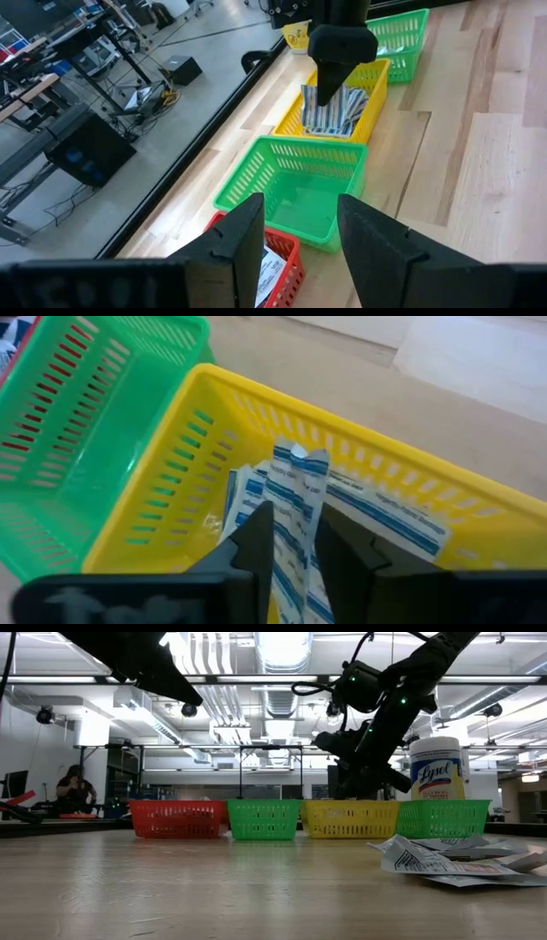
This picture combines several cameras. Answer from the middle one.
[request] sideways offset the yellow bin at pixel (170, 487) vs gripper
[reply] left 6.2 centimetres
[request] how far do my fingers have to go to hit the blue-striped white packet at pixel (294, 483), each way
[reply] left 0.1 centimetres / up 0.7 centimetres / forward 1.6 centimetres
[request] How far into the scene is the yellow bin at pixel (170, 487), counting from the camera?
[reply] 14.2 centimetres
